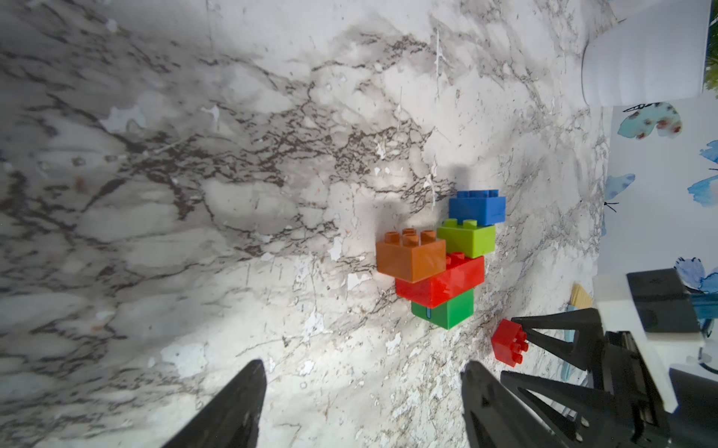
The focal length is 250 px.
[INFO] sideways alignment to the joined bricks located at [439, 279]: right 5 cm
[INFO] the joined bricks located at [439, 279] depth along approach from the fingertips: 6 cm
